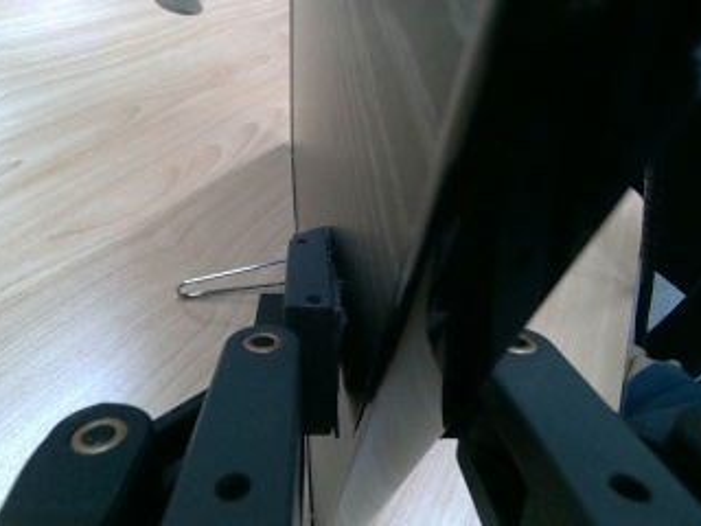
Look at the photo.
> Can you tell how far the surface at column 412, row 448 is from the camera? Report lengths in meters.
0.085m
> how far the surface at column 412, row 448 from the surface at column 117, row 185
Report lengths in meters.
0.278m
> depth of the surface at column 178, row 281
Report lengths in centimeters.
27.2cm
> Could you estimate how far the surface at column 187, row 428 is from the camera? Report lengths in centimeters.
7.0cm
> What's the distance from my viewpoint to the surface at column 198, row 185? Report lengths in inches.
12.7in
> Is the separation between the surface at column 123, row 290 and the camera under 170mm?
No
